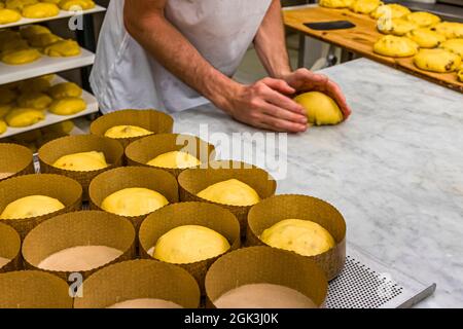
> Find the depth of pixel [393, 170]. I need it in centimetres. Format: JSON
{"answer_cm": 179}
> Now find how far the brown paper baking mold near [139, 285] is from pixel [428, 188]. I need it in centimetres. Format: JSON
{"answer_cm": 67}
> How far off is the brown paper baking mold near [139, 285] from whoever took this picture (centimetres)? Format: JSON
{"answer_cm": 131}
> How much extra distance from the camera does pixel [428, 188] have compared with pixel [441, 263] (centimetres)? Format: JSON
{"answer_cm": 23}
> Estimate the camera's range to the yellow dough near [189, 245]. I need it in centimetres. Format: JSON
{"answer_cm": 140}
> I need to know if pixel [253, 116] is closer than 400 cm to the camera. Format: JSON
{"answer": true}
